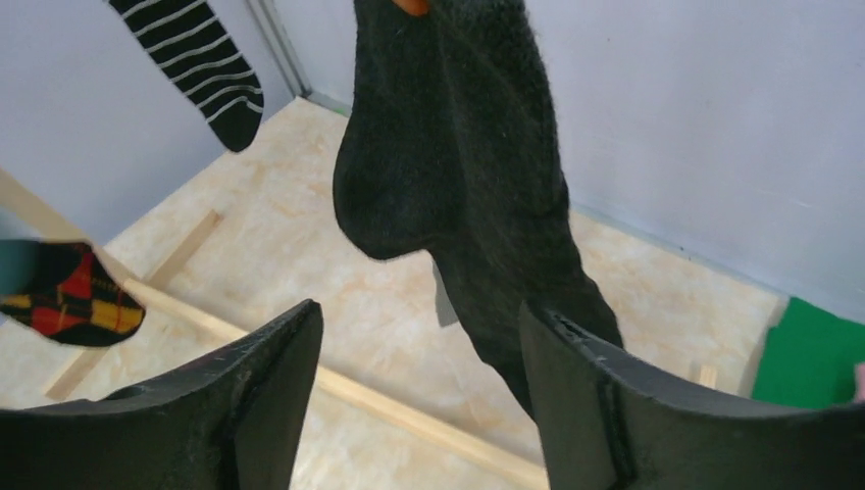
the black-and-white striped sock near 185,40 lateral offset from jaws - 15.4 cm left
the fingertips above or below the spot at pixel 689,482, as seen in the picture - above
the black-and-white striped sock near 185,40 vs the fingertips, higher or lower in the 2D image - higher
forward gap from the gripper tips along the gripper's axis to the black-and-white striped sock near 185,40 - 20.2 cm
